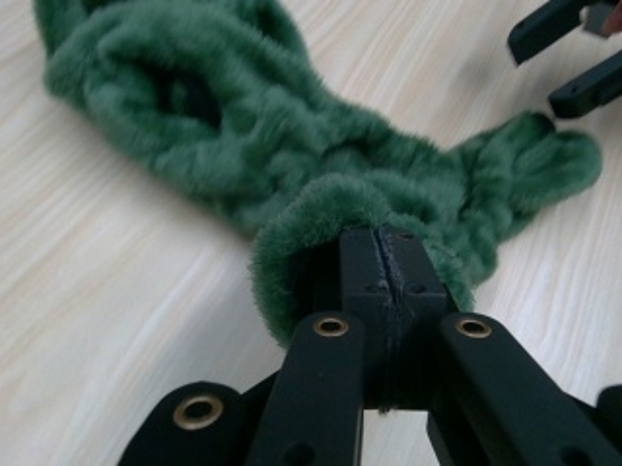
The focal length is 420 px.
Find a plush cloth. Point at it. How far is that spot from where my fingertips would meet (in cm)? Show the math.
Where the fingertips would meet: pixel (374, 261), depth ≈ 11.4 cm
Plush cloth: pixel (187, 74), depth ≈ 19.7 cm
Forward = object depth - fingertip depth = 19.7 - 11.4 = 8.3 cm
Right of the fingertips ≈ -8.0 cm
Down from the fingertips ≈ -8.2 cm
Distance = √(forward² + right² + down²) = √(8.3² + (-8.0)² + (-8.2)²) = 14.1 cm
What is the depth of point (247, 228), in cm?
20.0
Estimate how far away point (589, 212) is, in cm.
23.9
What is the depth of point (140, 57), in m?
0.192
